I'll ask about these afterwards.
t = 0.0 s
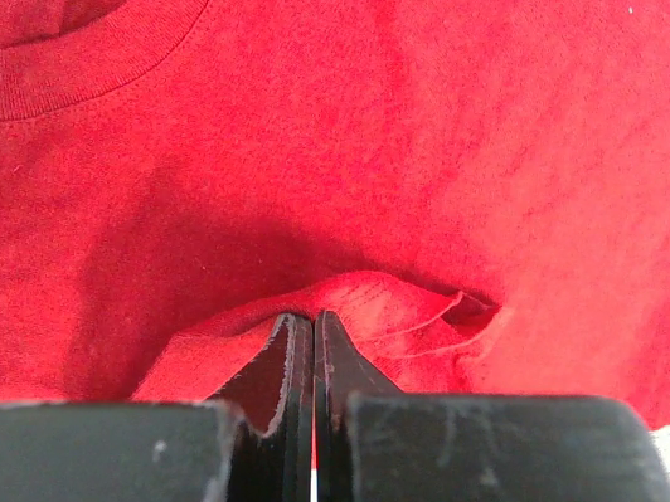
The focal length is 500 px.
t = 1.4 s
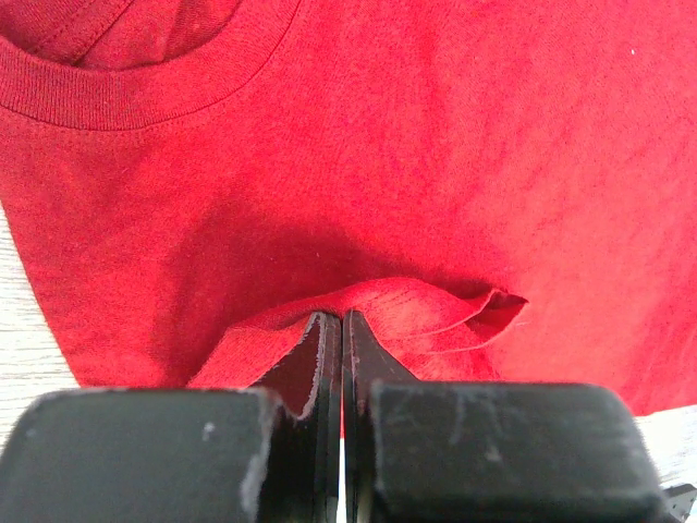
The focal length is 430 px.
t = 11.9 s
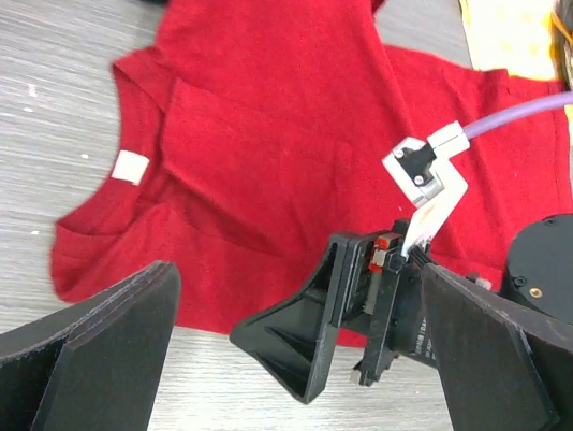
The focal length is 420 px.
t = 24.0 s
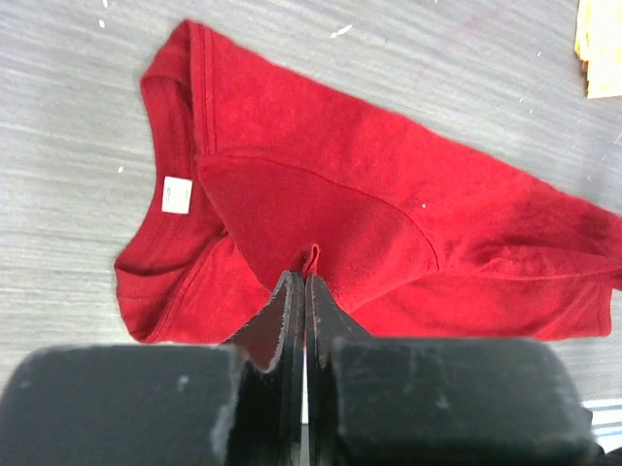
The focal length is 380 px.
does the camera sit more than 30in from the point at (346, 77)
no
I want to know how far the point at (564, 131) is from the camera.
approximately 18.4in
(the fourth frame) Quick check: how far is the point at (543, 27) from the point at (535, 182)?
approximately 6.9in
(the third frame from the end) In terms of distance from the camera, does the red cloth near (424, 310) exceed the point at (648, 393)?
no
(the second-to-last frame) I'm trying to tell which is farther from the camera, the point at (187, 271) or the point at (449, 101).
the point at (449, 101)
